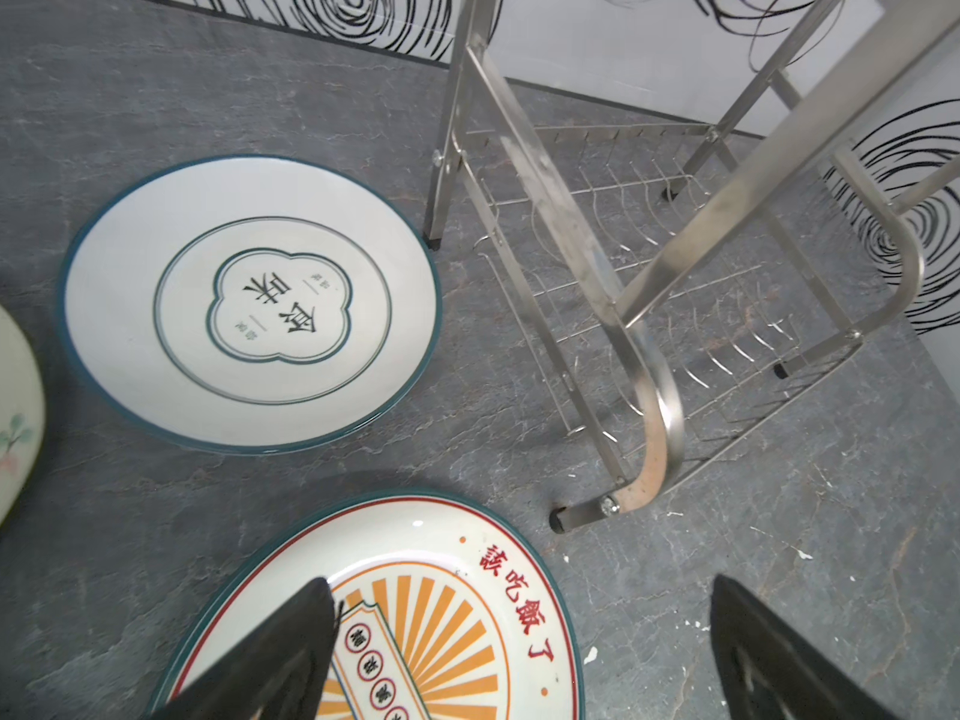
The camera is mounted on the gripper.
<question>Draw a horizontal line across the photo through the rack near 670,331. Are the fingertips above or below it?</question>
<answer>below</answer>
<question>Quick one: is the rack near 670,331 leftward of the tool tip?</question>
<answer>no</answer>
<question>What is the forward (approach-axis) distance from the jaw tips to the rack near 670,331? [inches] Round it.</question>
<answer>12 inches</answer>
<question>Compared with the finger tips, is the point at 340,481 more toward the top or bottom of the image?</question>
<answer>top</answer>
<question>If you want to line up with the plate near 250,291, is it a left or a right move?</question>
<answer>left</answer>
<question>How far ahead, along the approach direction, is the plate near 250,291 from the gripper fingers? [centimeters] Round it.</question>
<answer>19 centimeters</answer>
